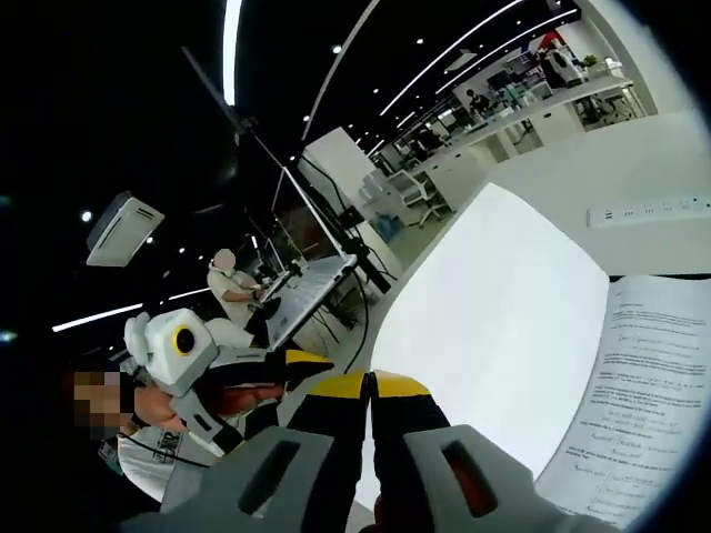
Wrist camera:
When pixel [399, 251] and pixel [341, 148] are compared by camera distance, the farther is pixel [341, 148].
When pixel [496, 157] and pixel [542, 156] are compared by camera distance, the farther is pixel [496, 157].
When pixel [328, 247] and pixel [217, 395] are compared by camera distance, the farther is pixel [328, 247].
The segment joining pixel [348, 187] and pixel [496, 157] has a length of 2.7 meters.
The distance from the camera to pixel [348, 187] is 4.2 meters.
